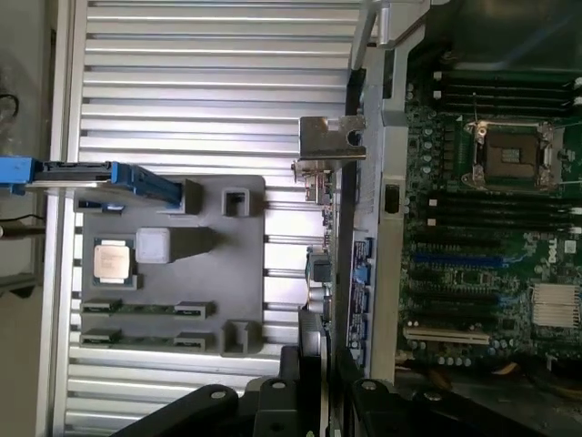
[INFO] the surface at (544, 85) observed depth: 38 cm.
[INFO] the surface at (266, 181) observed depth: 42 cm.
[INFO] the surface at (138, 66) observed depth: 43 cm.
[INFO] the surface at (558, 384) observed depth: 31 cm.
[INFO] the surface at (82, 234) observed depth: 42 cm.
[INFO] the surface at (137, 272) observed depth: 42 cm.
